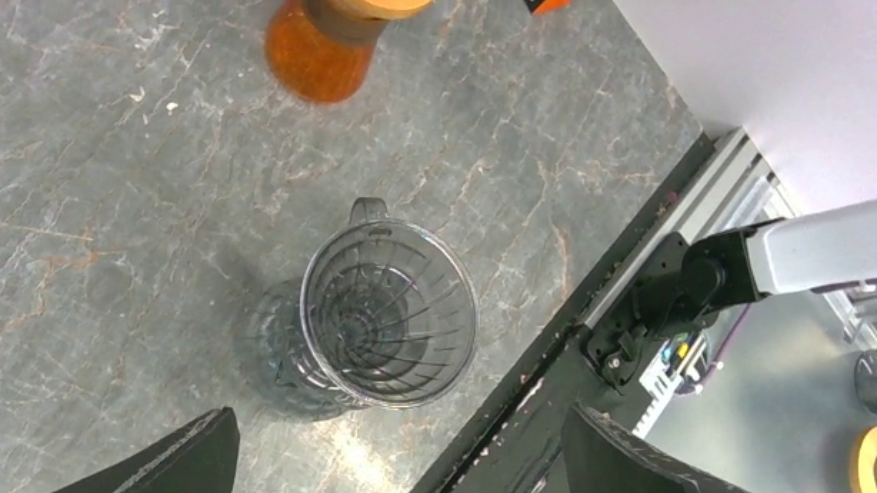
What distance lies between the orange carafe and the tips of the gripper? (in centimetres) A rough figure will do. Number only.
39
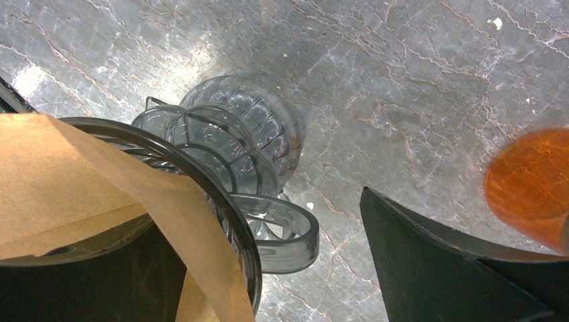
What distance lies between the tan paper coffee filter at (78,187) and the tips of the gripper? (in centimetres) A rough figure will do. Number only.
9
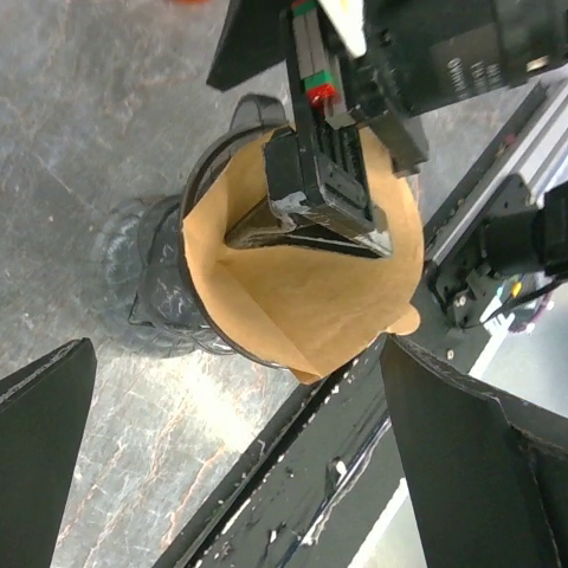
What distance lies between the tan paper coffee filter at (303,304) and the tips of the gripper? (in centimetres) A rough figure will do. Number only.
7
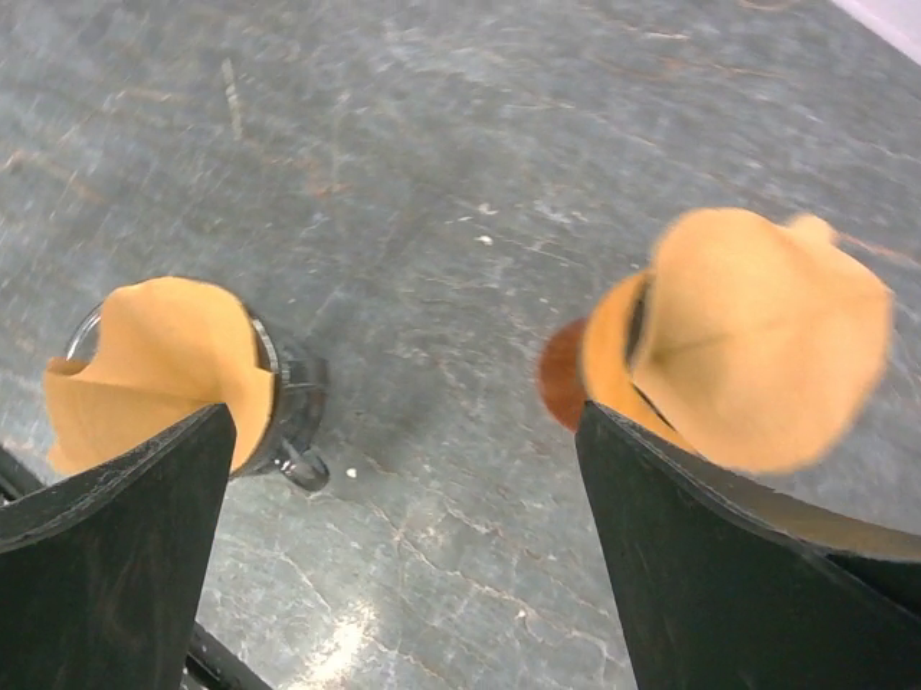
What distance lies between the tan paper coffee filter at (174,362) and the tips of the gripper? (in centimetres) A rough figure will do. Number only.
20
